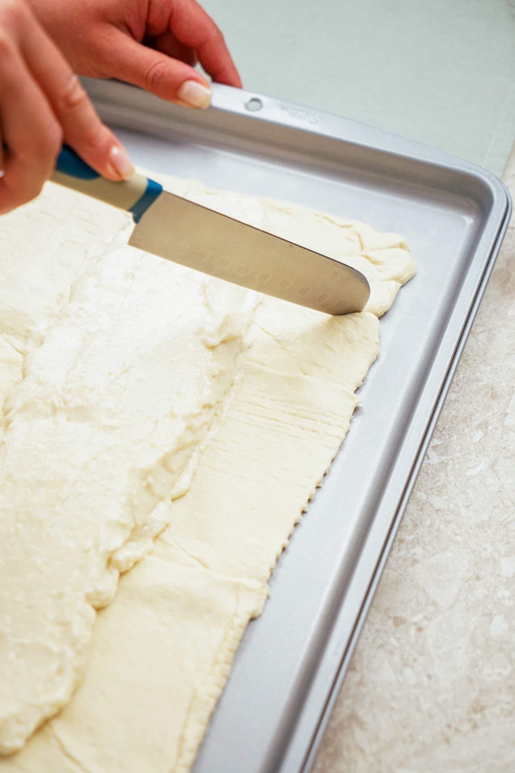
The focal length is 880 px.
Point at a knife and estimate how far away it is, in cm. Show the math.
Pixel: (220, 243)
Opposite edges: (55, 171), (363, 305)
Size in the image = √((363 - 55)² + (305 - 171)²) = 336 px
Real size ≈ 16.5 cm
Distance = focal length × real size / size in the image = 880 × 16.5 / 336 = 43.2 cm
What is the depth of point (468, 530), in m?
0.451
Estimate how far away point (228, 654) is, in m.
0.392
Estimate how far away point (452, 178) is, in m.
0.537
